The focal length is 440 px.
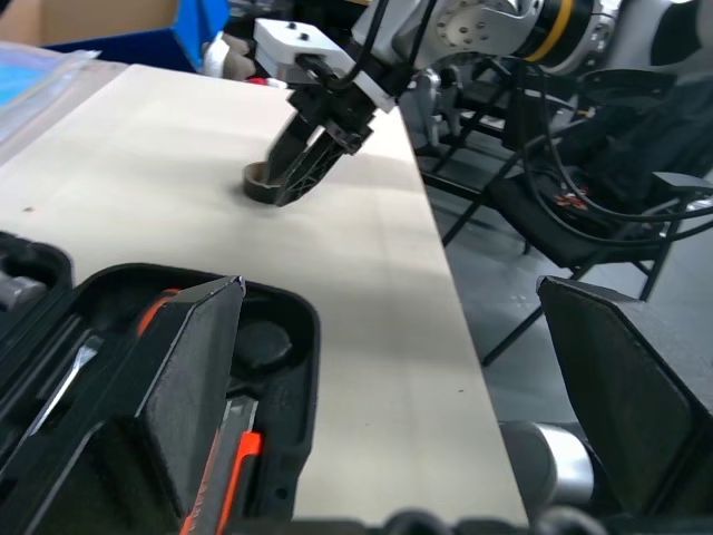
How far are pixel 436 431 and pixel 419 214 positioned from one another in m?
0.231

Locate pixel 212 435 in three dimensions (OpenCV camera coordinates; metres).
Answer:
(-0.027, 0.031, 0.082)

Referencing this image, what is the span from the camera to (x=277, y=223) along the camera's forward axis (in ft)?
1.216

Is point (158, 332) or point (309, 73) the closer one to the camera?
point (158, 332)

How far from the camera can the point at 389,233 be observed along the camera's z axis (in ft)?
1.284

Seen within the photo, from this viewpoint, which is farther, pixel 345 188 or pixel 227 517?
pixel 345 188

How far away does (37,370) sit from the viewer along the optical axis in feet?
0.673

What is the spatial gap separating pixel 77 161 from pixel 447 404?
0.375m

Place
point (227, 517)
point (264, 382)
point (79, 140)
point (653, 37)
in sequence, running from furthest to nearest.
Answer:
1. point (79, 140)
2. point (653, 37)
3. point (264, 382)
4. point (227, 517)

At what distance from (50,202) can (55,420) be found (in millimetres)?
215

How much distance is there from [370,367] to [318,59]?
21.1 centimetres

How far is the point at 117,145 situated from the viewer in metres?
0.423

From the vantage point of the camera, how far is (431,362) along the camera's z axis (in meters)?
0.284

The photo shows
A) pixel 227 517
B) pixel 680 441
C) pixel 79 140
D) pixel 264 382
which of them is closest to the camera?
pixel 680 441

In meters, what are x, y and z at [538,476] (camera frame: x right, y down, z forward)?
(0.143, 0.163, 0.341)

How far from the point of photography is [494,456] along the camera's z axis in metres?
0.239

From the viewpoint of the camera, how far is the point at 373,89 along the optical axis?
12.21 inches

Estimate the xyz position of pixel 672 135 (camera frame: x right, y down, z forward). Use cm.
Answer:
(72.1, -30.7, 98.6)

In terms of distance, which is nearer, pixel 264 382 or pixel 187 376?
pixel 187 376

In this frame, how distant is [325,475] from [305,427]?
30mm

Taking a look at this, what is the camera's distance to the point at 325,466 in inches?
8.64

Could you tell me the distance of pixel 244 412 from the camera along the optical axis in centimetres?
21.2
